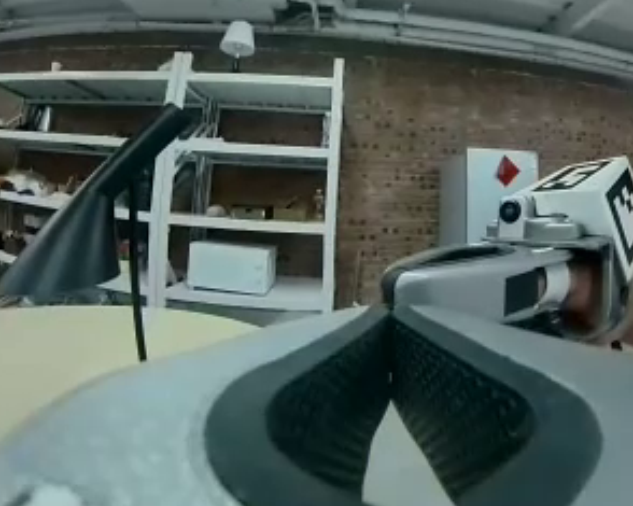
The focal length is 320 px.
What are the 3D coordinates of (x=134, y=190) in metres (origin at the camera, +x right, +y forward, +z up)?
(-0.235, 0.401, 0.068)

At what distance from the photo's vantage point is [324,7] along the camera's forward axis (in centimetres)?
189.5

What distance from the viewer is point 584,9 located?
1456 millimetres

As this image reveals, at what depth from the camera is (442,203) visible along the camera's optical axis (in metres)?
2.243

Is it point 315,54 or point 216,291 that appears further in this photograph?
point 315,54

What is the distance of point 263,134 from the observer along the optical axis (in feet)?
7.744

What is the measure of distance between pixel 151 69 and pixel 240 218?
1.681 m

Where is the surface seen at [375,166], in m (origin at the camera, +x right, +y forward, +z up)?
(0.439, 2.359, 0.639)

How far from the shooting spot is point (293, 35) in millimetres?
2249

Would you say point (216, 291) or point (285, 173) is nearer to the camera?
point (216, 291)

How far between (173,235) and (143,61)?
1.483m

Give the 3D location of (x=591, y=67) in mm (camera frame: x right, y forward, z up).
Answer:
(2477, 1938, 1538)

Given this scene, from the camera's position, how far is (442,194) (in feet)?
7.318

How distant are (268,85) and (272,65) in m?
0.735

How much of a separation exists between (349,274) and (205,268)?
1060 millimetres

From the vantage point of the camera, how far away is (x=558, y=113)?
7.092ft

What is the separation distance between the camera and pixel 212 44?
2291 millimetres

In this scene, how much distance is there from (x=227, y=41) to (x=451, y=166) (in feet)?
5.504

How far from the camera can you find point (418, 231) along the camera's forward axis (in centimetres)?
240.3

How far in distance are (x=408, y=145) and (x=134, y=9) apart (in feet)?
8.206

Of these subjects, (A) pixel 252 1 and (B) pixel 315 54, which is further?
(B) pixel 315 54
